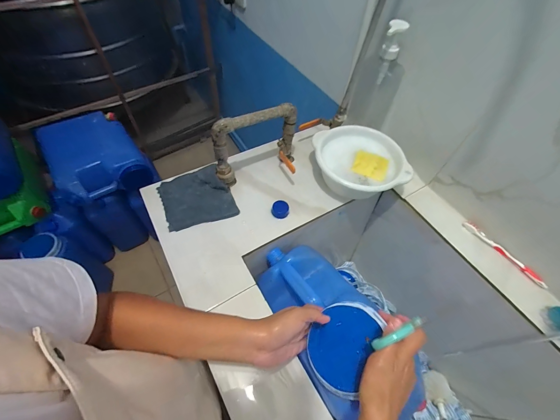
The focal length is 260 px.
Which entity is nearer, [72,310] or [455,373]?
[72,310]

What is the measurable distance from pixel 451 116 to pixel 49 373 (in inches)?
28.78

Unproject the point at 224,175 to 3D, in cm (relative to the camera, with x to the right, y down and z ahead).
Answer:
(-12.8, -7.9, 60.5)

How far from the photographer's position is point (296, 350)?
377 millimetres

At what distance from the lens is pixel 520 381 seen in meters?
0.626

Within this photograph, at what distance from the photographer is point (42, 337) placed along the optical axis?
200 millimetres

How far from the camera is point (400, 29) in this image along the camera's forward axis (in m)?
0.530

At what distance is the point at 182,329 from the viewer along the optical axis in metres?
0.324

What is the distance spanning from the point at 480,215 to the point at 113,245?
155.7cm

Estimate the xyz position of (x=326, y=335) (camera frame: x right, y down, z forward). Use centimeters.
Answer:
(7.0, 18.9, 39.5)

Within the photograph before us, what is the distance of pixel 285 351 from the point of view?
351 mm

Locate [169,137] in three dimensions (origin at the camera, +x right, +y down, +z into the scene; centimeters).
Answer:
(-76.4, -49.9, 181.3)

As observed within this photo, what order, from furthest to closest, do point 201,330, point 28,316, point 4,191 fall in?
point 4,191 → point 201,330 → point 28,316

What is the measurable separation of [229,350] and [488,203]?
0.590 meters

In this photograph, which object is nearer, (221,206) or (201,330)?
(201,330)

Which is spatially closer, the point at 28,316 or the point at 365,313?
the point at 28,316

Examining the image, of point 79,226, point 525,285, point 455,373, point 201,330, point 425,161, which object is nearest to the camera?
point 201,330

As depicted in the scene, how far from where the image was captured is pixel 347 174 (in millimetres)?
614

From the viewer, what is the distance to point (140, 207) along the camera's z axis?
1.136 meters

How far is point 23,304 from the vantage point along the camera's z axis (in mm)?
205

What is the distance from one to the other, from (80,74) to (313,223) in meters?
1.561

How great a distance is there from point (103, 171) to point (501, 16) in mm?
1256

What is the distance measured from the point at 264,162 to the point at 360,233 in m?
0.381
